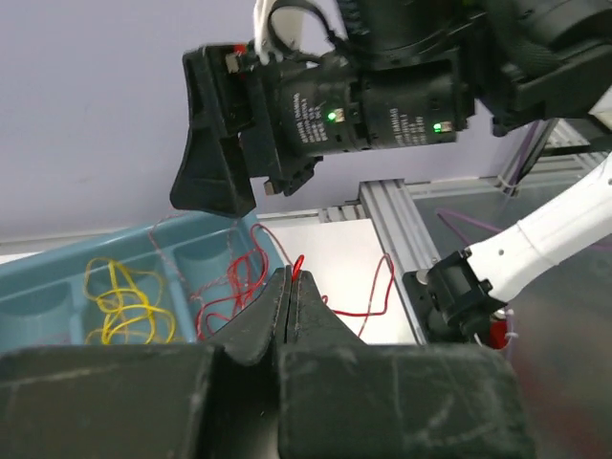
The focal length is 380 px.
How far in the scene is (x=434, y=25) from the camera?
166 mm

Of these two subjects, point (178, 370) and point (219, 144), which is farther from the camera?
point (219, 144)

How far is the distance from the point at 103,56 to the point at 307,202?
0.39m

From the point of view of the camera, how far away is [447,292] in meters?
0.45

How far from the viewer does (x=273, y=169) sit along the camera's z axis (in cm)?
23.6

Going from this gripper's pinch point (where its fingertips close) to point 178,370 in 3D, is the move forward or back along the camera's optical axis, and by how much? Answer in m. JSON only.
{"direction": "back", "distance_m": 0.117}

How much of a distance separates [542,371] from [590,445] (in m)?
0.09

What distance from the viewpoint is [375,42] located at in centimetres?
17.6

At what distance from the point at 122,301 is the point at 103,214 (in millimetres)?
208

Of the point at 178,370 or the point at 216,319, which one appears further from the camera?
the point at 216,319

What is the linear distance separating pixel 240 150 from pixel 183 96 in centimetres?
34.6

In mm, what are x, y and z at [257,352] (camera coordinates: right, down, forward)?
(-9, 22, 69)

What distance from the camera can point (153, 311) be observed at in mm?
527

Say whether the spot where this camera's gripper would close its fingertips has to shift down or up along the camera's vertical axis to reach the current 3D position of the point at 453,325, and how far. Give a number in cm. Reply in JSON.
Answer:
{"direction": "down", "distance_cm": 9.3}

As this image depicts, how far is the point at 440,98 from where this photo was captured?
192mm

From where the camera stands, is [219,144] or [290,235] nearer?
[219,144]

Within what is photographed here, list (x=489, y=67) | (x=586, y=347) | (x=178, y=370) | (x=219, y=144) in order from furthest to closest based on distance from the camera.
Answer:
1. (x=586, y=347)
2. (x=219, y=144)
3. (x=489, y=67)
4. (x=178, y=370)

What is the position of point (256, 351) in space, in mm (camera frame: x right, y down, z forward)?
(-10, 22, 69)

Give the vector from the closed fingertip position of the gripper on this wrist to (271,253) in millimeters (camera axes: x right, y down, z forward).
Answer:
(-45, 9, 353)

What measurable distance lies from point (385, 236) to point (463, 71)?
1.582 feet

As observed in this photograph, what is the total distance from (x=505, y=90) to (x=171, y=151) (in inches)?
20.09

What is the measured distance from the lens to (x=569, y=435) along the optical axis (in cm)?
46.6

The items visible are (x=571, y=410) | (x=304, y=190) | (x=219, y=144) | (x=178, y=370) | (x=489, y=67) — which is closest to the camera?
(x=178, y=370)

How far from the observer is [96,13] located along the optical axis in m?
0.43

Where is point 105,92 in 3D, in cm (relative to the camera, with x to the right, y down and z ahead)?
(-27.2, -19.1, 49.6)

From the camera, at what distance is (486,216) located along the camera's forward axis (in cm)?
71.0

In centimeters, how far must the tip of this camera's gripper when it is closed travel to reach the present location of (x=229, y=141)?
11.6
